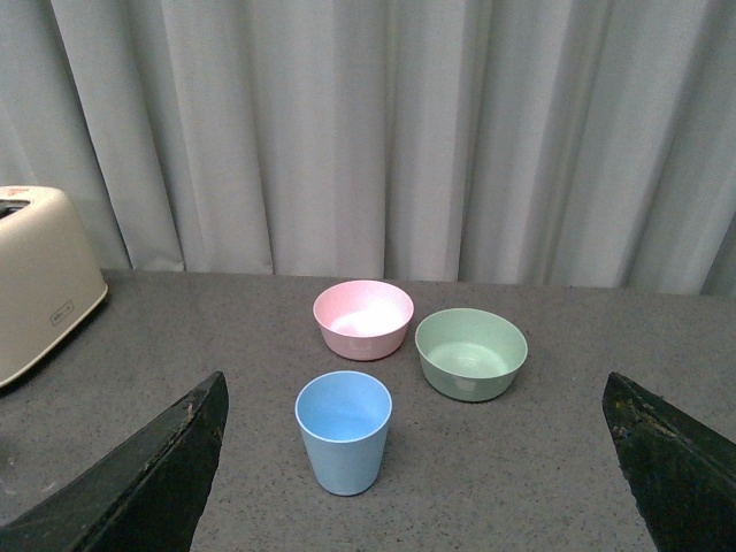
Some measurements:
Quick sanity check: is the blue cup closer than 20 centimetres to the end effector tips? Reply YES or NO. NO
